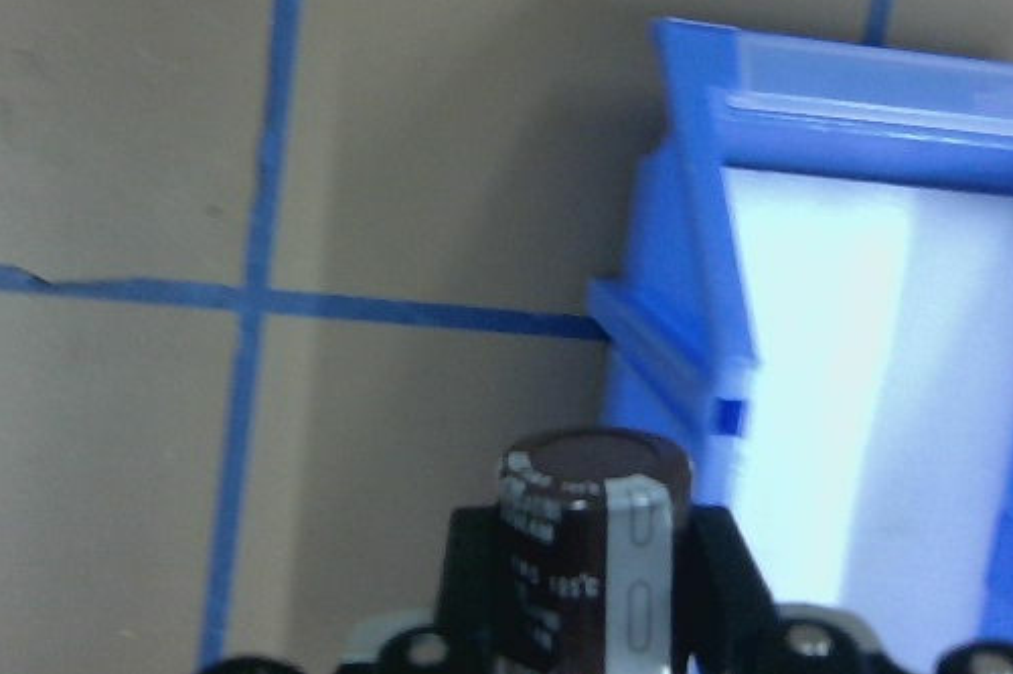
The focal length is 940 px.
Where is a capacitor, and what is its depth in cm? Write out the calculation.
Pixel: (592, 500)
Endpoints: (498, 564), (672, 569)
Size in the image = √((672 − 498)² + (569 − 564)²) = 174 px
Real size ≈ 2.6 cm
Distance from the camera = focal length × real size ÷ size in the image = 940 × 2.6 ÷ 174 = 14.0 cm
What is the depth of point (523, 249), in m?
0.38
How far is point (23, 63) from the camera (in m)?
0.33
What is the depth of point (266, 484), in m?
0.37
